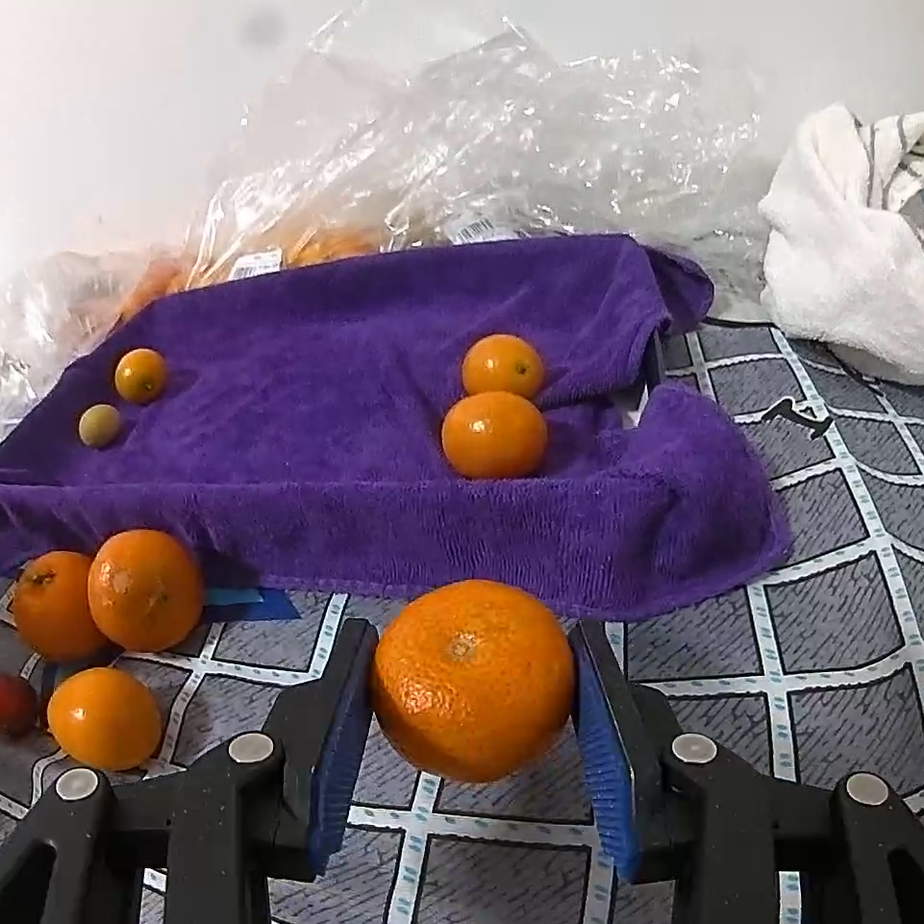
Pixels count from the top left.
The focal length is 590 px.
Prompt: Would it be a mistake to describe the small red fruit at column 9, row 705 as being to the left of the large orange at column 473, row 665 in this photo?
Response: No.

Prompt: Does moving the small red fruit at column 9, row 705 rightward, as the camera sees it, eat into the gap between it and the large orange at column 473, row 665?
Response: Yes.

Prompt: Under the convention that brightness falls off with distance from the lens in a depth image, which object shows up more dimly, the small red fruit at column 9, row 705 or the large orange at column 473, row 665?
Response: The small red fruit.

Prompt: Suppose the right side of the image were blacked out. Would the white cloth at column 869, row 271 be hidden?
Response: Yes.

